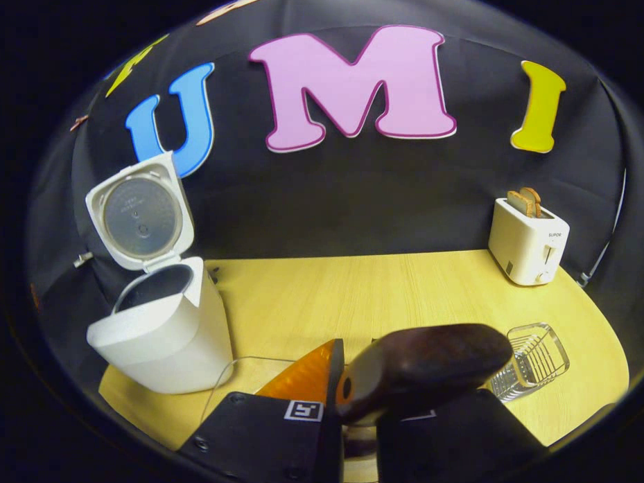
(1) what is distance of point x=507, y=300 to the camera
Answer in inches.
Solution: 12.4 inches
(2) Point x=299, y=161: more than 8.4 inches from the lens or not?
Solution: Yes
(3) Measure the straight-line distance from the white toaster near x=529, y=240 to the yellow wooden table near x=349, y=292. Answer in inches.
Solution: 16.0 inches
